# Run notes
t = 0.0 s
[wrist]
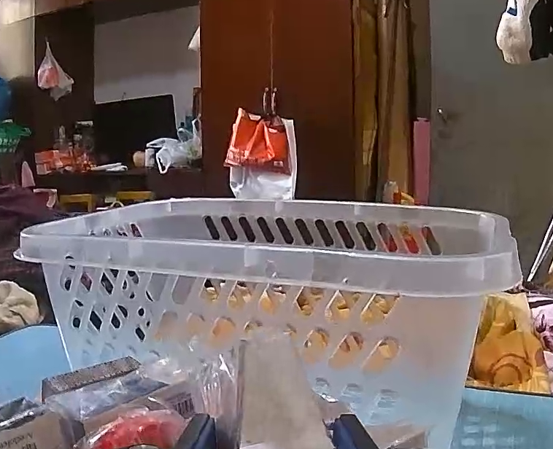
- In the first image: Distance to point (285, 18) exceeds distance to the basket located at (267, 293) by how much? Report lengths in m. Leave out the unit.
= 2.26
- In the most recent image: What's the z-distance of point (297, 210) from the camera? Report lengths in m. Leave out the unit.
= 0.42
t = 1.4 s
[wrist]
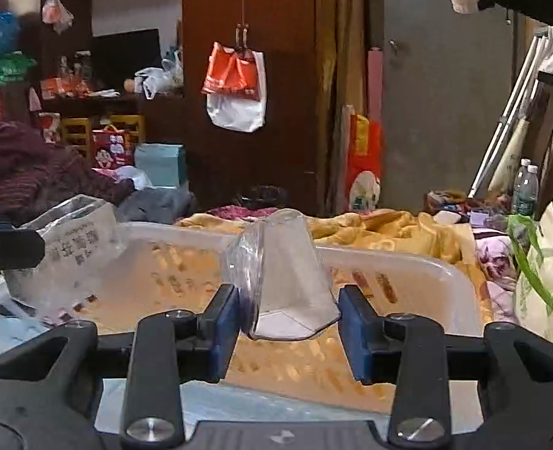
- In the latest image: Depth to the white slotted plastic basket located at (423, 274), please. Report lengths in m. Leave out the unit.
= 0.29
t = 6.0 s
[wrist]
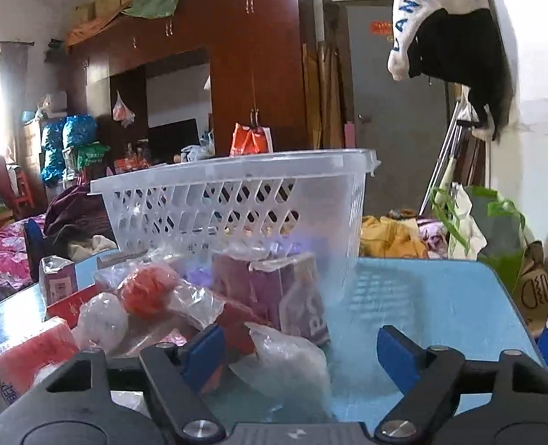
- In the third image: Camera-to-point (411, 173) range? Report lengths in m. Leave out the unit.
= 2.56
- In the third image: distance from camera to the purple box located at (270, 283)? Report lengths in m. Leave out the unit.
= 0.19
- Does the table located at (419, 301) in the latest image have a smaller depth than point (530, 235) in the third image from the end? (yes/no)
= yes
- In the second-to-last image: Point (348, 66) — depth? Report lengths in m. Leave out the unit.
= 2.50
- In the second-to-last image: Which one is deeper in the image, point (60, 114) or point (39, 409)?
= point (60, 114)
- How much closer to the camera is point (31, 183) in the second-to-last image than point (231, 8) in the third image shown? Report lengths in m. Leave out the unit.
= 1.11
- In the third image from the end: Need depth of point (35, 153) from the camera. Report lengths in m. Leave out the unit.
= 3.17
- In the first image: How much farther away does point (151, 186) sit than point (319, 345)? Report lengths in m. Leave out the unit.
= 2.66
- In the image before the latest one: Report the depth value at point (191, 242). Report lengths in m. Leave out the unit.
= 0.35
